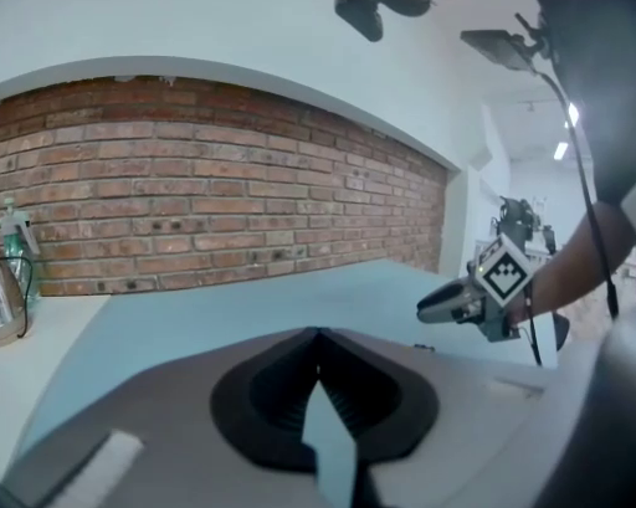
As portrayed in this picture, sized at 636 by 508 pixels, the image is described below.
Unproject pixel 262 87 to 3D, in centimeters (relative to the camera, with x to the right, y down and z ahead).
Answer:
(-17.0, -51.3, 44.3)

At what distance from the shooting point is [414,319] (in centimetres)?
44.8

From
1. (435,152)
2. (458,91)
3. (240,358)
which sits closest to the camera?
(240,358)

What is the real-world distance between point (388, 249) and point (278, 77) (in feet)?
3.07

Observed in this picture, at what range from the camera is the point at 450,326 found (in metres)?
0.41

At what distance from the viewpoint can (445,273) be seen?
1.49m

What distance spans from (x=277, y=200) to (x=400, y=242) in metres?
0.80

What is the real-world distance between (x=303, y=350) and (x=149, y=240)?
59.4 cm

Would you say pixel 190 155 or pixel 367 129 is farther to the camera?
pixel 367 129

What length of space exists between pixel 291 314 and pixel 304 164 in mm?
520

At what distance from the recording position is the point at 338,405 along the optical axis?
0.09m

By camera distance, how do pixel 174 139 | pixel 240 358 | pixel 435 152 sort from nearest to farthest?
pixel 240 358 → pixel 174 139 → pixel 435 152

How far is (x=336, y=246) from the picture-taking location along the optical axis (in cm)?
81.2

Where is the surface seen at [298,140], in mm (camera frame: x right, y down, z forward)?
(-69, -410, 611)

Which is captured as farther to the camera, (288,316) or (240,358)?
(288,316)

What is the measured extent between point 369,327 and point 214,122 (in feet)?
2.36

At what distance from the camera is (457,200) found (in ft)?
4.32

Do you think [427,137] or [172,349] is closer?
[172,349]

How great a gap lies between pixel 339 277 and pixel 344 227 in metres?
0.23

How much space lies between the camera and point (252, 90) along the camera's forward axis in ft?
1.56

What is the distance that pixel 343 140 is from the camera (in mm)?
716

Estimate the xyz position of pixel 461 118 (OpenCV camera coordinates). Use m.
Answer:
(1.162, -1.060, 1.074)

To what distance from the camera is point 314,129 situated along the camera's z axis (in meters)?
0.63
